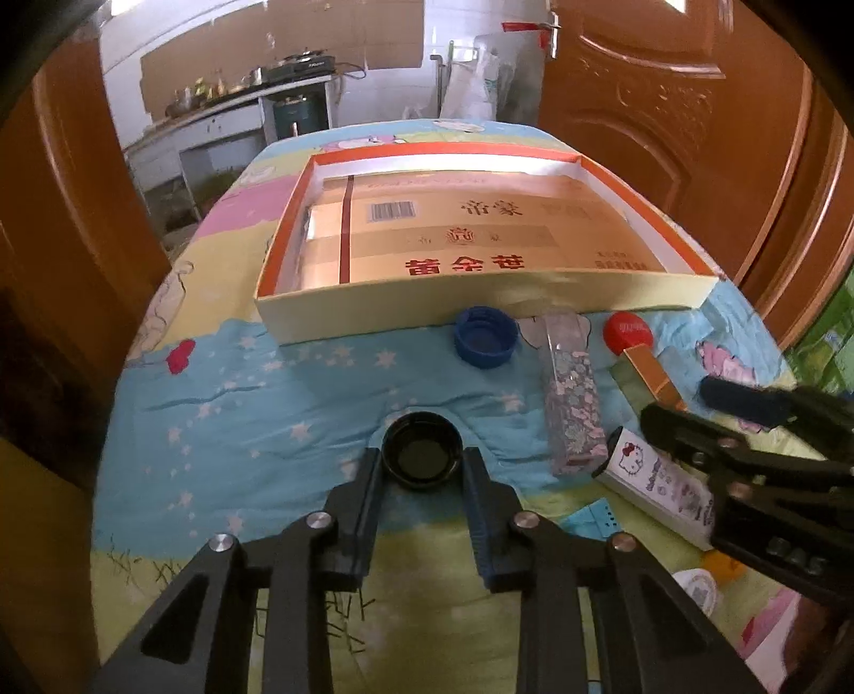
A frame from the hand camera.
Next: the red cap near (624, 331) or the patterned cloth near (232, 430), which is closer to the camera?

The patterned cloth.

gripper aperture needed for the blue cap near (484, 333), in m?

~0.030 meters.

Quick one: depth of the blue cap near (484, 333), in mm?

~155 millimeters.

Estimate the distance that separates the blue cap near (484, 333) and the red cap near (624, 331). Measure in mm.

~79 millimeters.

